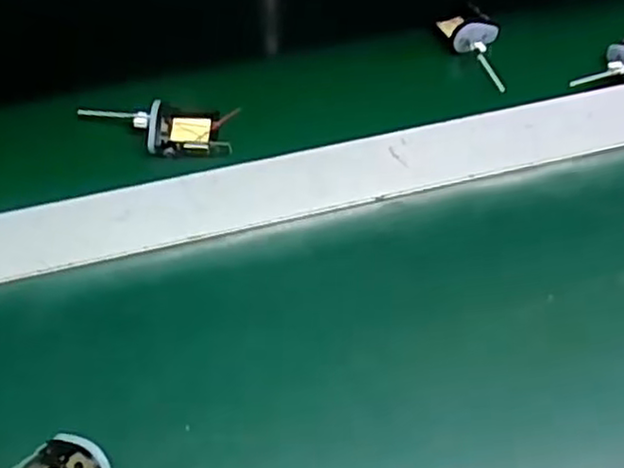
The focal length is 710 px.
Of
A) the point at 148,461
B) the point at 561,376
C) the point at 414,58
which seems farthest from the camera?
the point at 414,58

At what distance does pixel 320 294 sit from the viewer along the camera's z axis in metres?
0.391

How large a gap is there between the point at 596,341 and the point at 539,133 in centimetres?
14.2

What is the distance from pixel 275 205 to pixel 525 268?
147 mm

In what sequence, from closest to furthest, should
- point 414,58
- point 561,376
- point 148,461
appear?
1. point 148,461
2. point 561,376
3. point 414,58

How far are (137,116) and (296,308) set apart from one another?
0.170 m

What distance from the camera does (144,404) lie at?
352 millimetres

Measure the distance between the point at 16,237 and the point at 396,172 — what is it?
0.229 metres

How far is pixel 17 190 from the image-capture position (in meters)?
0.438

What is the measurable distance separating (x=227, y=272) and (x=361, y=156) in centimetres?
11.3

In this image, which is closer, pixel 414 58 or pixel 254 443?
pixel 254 443

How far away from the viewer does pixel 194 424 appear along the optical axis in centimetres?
34.7

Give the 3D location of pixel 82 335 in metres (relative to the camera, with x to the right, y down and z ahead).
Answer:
(-0.123, 0.054, 0.374)

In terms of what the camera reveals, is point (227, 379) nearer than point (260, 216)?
Yes

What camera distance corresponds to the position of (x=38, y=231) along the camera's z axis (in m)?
0.407

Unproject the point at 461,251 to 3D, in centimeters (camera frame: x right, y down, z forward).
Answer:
(8.4, 1.0, 40.3)

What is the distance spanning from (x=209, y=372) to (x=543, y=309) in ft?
0.599

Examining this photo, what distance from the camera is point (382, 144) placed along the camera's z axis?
1.461 ft

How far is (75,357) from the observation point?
14.50 inches

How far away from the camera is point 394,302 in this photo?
389 mm

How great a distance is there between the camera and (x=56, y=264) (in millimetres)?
393

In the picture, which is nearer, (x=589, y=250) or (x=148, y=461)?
(x=148, y=461)

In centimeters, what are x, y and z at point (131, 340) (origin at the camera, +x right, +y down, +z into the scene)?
(-9.6, 5.7, 37.3)
